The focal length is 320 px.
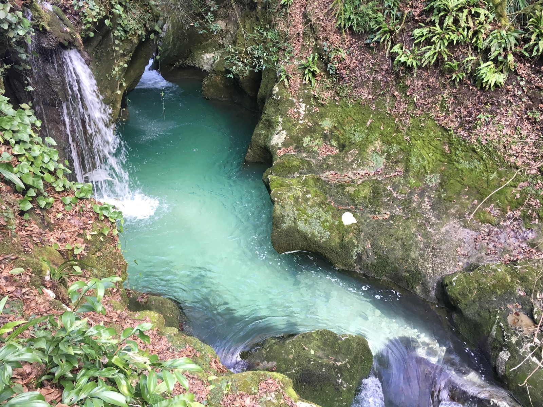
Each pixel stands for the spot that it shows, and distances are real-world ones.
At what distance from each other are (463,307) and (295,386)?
147 inches

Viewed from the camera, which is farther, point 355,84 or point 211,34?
point 211,34

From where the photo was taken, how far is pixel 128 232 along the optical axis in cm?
757

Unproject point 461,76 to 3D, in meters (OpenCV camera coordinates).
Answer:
(4.47, -2.98, 7.57)

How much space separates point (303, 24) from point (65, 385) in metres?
9.98

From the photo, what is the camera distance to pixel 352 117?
8828mm

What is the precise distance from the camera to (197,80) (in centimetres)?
1484

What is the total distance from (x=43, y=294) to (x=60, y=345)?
5.71 feet

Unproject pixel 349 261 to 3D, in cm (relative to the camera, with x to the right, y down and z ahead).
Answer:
(173, 128, 714)

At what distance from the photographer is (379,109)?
860cm

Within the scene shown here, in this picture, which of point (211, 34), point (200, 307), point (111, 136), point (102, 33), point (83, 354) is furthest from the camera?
point (211, 34)

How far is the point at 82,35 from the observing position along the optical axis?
7.24 metres

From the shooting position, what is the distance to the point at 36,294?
3479 millimetres

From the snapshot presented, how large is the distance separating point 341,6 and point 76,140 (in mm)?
7771

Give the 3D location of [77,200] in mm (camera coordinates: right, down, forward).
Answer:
(-2980, -39, 4945)

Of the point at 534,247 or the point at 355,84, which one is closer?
the point at 534,247

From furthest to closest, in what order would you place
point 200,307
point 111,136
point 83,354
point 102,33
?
point 111,136, point 102,33, point 200,307, point 83,354

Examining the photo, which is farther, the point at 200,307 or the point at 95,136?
the point at 95,136

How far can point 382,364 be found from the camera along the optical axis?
5.77 meters

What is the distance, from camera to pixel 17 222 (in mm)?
4145

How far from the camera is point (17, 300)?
321cm

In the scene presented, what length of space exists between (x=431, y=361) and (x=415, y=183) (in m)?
3.94

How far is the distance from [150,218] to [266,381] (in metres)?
5.21
